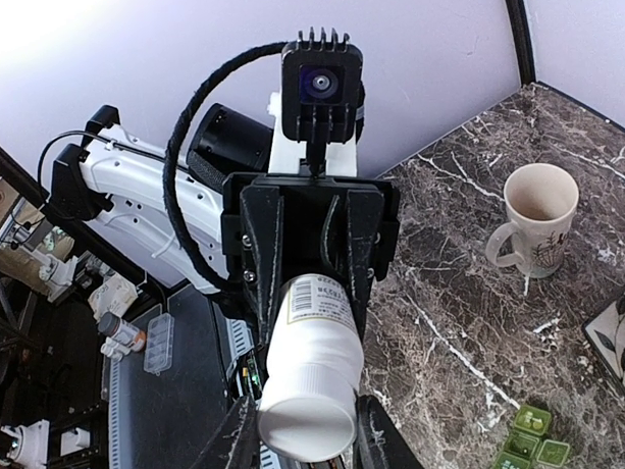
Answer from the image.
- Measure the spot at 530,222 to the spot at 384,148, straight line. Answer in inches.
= 17
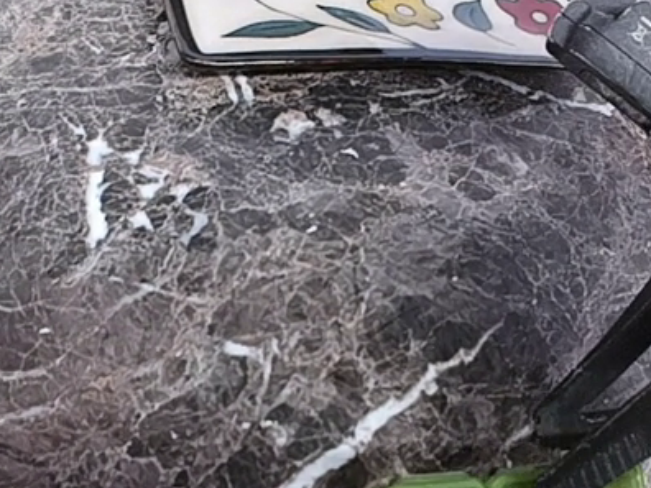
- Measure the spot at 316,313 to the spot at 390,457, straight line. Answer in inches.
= 2
